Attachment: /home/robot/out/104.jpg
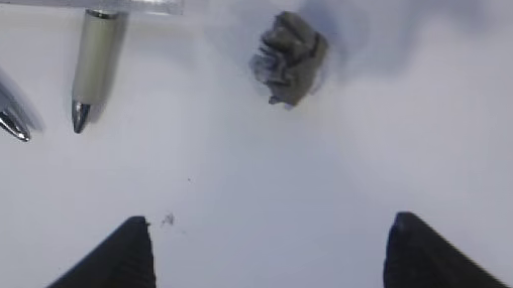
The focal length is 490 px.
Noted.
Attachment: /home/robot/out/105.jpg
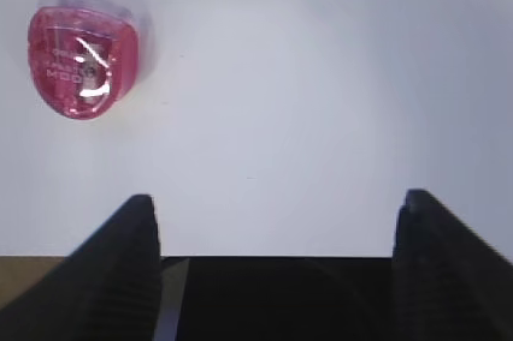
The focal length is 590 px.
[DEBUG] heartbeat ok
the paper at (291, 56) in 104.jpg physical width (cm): 2.4
